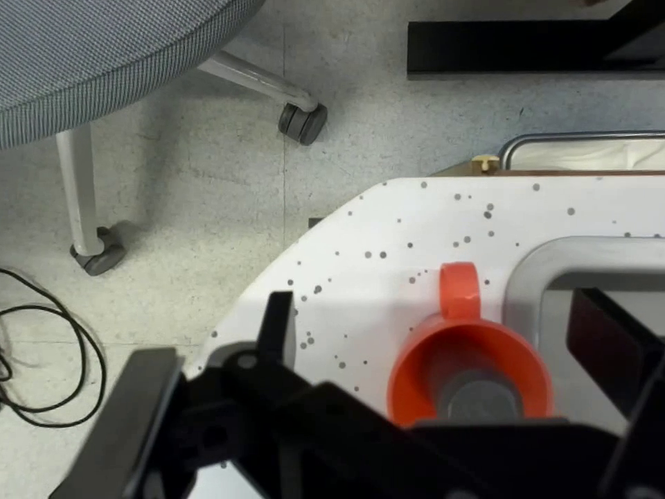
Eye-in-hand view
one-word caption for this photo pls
Workspace

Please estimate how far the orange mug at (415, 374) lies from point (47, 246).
0.795 m

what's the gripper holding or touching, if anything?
nothing that I can see

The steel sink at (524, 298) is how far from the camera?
0.207 m

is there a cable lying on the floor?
Yes, there's a black cable on the floor at the left.

